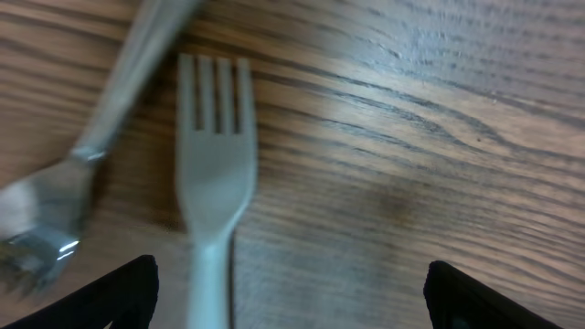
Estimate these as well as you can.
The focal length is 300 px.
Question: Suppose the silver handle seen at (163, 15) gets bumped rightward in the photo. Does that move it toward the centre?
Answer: Yes.

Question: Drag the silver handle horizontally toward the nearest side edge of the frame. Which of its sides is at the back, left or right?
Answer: Right.

